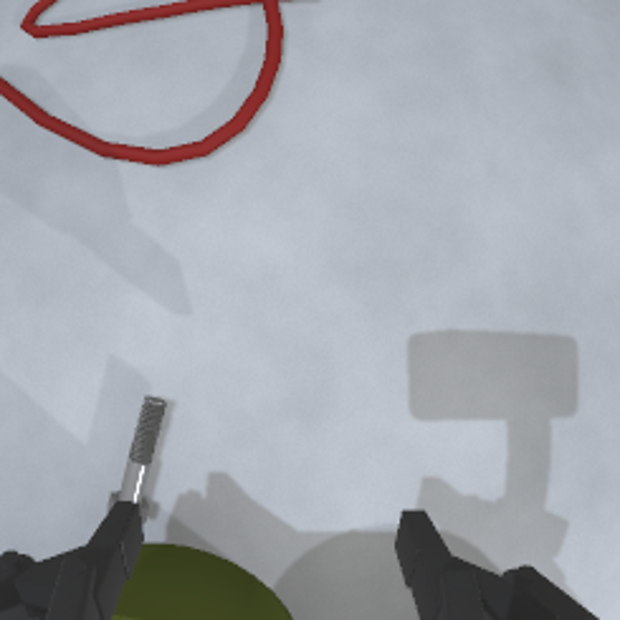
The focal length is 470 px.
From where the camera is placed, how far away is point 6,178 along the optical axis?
0.481 feet

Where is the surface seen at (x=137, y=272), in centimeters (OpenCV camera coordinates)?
(-5.6, -1.4, 14.6)

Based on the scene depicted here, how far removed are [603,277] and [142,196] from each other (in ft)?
0.549

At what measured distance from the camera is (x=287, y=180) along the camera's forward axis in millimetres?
151

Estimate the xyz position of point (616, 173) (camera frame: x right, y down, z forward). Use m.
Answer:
(0.123, -0.061, 0.158)

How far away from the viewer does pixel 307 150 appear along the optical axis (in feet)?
0.498

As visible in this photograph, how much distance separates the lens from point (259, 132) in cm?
15.2

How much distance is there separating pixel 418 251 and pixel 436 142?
41 millimetres

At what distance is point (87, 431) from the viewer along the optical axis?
0.142 metres

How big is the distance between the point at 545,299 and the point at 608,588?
0.417ft

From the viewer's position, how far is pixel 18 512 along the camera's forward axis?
13.8cm

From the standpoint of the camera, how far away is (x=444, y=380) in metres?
0.149

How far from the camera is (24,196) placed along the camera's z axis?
0.146m

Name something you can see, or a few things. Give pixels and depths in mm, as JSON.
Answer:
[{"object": "bolt", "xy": [140, 456], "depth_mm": 133}]

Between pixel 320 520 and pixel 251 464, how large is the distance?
0.030 meters
